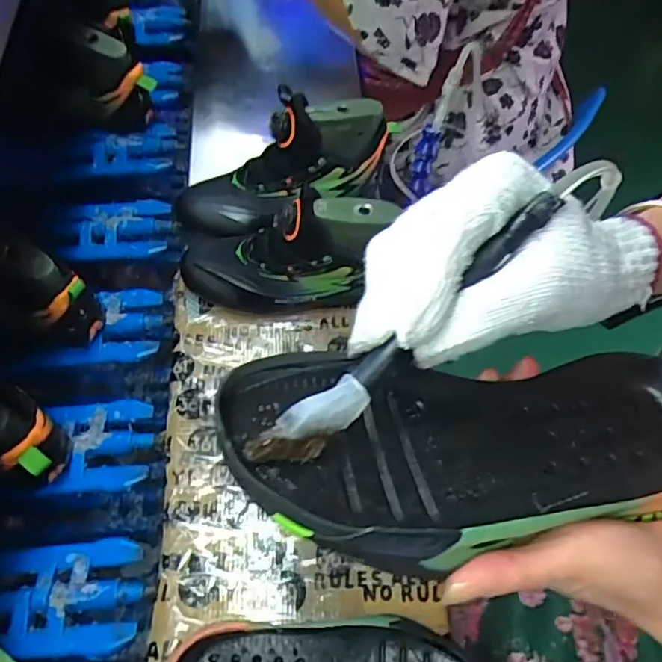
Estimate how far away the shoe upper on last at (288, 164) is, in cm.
62.4
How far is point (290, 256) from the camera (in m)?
0.534
